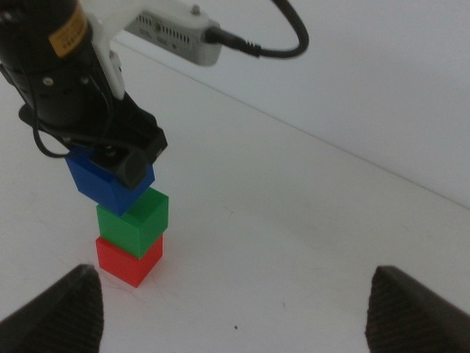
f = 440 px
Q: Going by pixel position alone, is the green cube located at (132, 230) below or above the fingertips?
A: In the image, the green cube located at (132, 230) is above the fingertips.
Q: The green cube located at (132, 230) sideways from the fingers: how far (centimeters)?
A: The lateral move that lines the hand up with the green cube located at (132, 230) is 8.6 centimeters to the left.
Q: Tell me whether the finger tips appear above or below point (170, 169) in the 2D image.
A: The finger tips appear below point (170, 169) in the 2D image.
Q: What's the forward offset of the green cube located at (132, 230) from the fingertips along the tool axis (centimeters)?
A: The approach-axis offset between the TCP and the green cube located at (132, 230) is 27.9 centimeters.
